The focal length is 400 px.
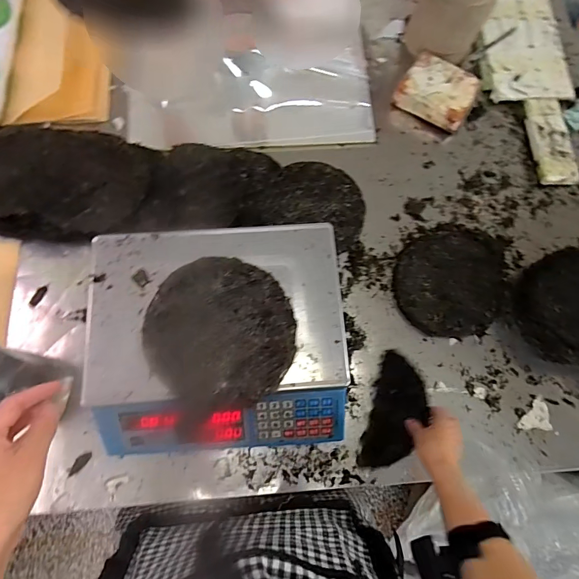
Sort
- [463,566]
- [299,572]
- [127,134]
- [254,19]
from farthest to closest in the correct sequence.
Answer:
[254,19]
[127,134]
[463,566]
[299,572]

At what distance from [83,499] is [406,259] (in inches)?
26.98

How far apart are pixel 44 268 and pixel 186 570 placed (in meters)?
0.58

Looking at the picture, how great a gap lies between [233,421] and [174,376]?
112mm

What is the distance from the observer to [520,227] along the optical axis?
0.81m

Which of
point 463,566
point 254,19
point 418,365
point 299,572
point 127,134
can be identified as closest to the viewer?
point 299,572

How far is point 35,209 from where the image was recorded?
2.151ft

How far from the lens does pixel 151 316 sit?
516 millimetres

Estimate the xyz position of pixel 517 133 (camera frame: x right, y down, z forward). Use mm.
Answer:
(512, -351, 896)

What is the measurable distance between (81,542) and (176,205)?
1.12 m

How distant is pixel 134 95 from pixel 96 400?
0.68 m

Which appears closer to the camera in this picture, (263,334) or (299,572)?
(299,572)

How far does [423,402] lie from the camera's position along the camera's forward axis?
0.66 meters

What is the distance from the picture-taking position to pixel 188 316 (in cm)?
51.4

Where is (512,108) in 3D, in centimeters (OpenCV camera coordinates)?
(50.5, -40.9, 90.3)

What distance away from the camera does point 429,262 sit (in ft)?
2.47

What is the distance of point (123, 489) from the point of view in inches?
25.09

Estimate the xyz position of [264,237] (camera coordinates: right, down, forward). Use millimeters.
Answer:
(-35, -74, 567)

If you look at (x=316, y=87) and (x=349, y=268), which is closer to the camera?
(x=349, y=268)

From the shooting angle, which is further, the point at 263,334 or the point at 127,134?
the point at 127,134

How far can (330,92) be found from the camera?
2.870 feet

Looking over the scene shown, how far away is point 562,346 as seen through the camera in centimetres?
65.9

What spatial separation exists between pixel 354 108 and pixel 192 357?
641 millimetres
